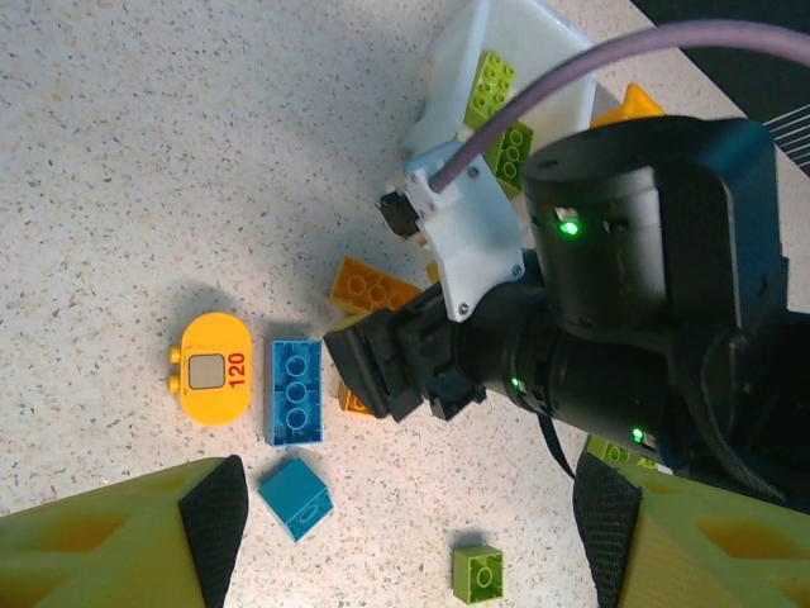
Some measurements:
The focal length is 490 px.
**Question:** In a mirror-image copy of this photo, is the blue brick at (295, 392) to the right or left of the green brick at (477, 571)? Answer in JSON.
**Answer:** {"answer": "right"}

**Question:** If the green brick at (477, 571) and the teal brick at (298, 498) traded places in a tray, with the teal brick at (298, 498) moving to where the green brick at (477, 571) is, which way in the image would the teal brick at (298, 498) move, left or right? Answer in JSON.
**Answer:** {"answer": "right"}

**Question:** Which of the teal brick at (298, 498) or the blue brick at (295, 392) would a wiper moving downward from the image's top border reach sooner? Answer in JSON.
**Answer:** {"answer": "the blue brick"}

